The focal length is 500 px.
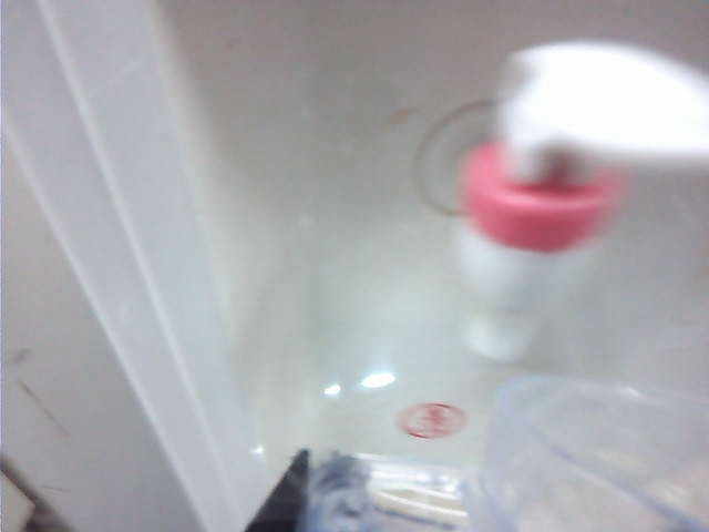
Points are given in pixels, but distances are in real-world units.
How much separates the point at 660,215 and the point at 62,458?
27.2cm

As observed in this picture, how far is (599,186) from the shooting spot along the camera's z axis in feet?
0.254

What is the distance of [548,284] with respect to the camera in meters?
0.090

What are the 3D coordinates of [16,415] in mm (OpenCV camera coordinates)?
(-154, 66, 224)

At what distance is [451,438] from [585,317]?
0.080 m

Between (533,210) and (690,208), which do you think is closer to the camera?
(533,210)

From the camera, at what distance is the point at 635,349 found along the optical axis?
6.66 inches

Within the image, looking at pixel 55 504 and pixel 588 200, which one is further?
pixel 55 504

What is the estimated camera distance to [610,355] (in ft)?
0.562

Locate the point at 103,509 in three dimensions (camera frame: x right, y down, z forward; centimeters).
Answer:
(-14.1, 13.1, 27.4)

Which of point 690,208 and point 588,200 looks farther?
point 690,208

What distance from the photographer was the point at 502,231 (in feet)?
0.270

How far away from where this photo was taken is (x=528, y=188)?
7.8cm

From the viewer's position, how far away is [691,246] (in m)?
0.137

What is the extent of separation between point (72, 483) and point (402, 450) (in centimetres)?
17.3

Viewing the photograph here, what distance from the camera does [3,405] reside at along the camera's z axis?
0.219m

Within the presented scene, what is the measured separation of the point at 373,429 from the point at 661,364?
0.106 m
